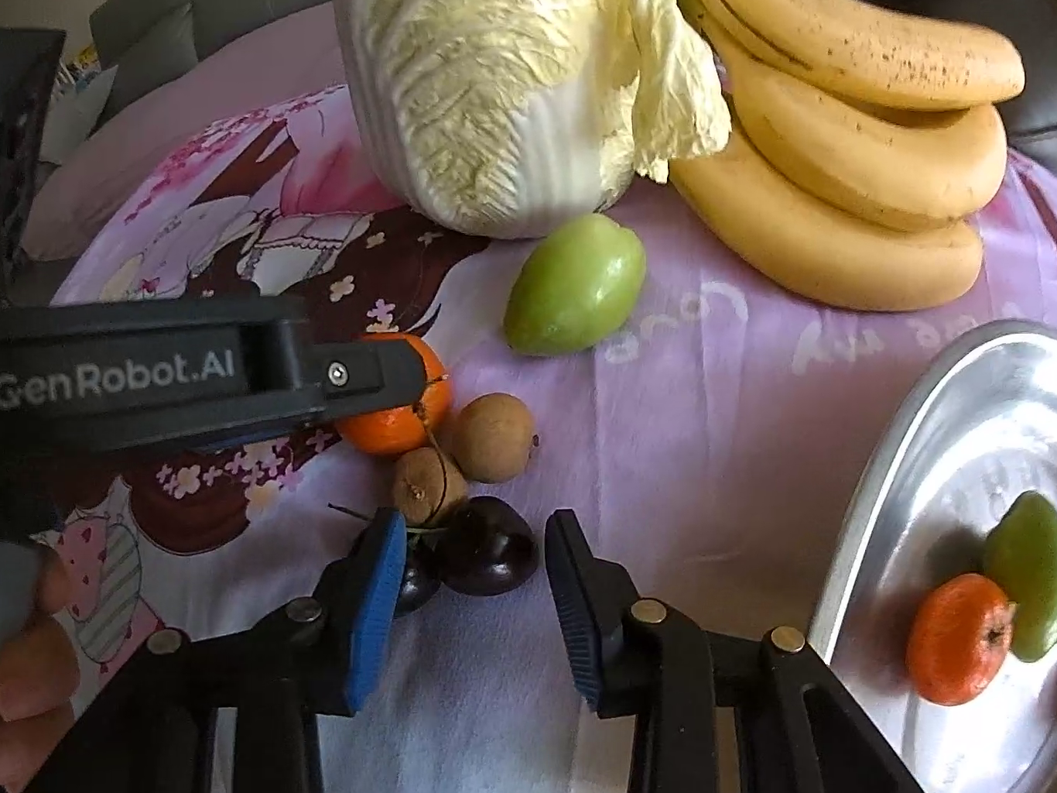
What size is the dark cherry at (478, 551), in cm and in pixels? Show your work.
Actual size ≈ 2.8 cm
Edges: (438, 573), (528, 525)
Apparent size = √((528 - 438)² + (573 - 525)²) = 102 px
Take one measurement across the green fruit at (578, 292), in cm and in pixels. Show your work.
Actual size ≈ 3.7 cm
Edges: (524, 264), (627, 318)
Apparent size = √((627 - 524)² + (318 - 264)²) = 116 px
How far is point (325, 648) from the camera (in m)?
0.071
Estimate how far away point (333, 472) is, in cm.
16.3
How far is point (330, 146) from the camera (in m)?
0.281
